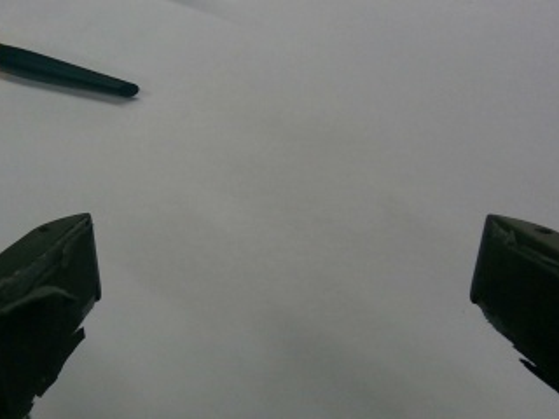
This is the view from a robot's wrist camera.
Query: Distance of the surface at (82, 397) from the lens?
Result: About 5.7in.
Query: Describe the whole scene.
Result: Two dark gripper fingers with ragged edges reach in from the lower left and right over a plain, pale grey surface. A slim, dark green tapered object, possibly a handle, enters from the left edge near the top. The rest of the surface looks empty.
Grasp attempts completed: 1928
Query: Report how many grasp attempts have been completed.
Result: 1928 grasp attempts
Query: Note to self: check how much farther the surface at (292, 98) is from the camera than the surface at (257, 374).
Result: About 2.8in.
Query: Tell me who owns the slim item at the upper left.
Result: I can't tell who owns it from this photo.
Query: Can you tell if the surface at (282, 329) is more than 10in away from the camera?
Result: No.
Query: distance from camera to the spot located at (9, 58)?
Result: About 8.7in.
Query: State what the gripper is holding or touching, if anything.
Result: The gripper isn't holding anything; the space between its fingers is empty.
